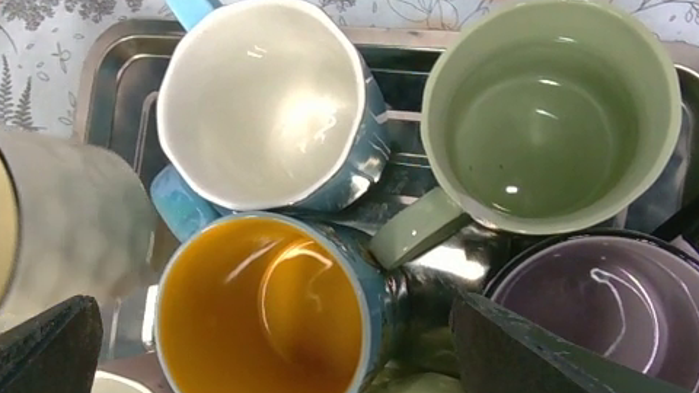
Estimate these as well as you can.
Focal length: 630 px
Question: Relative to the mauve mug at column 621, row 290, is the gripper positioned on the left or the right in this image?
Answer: left

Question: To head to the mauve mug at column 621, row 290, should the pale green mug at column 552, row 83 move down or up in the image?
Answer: down

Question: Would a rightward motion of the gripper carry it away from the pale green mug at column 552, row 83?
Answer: no

